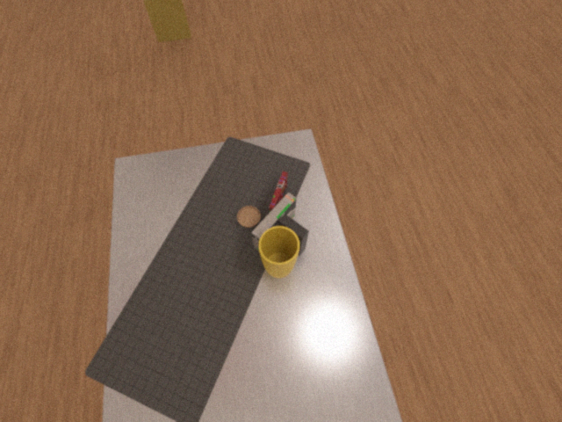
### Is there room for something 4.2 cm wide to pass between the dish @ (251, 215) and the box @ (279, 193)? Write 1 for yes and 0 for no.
0

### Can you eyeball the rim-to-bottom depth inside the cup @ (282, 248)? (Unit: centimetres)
11.9

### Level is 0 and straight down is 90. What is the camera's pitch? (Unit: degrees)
63

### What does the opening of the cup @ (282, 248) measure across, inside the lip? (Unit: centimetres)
7.1

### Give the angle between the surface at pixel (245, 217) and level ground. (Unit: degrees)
0

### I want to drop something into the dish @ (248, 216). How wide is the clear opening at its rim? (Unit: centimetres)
5.3

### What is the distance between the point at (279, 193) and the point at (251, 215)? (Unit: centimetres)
9.8

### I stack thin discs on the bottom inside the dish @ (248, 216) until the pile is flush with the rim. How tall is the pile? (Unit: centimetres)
0.8

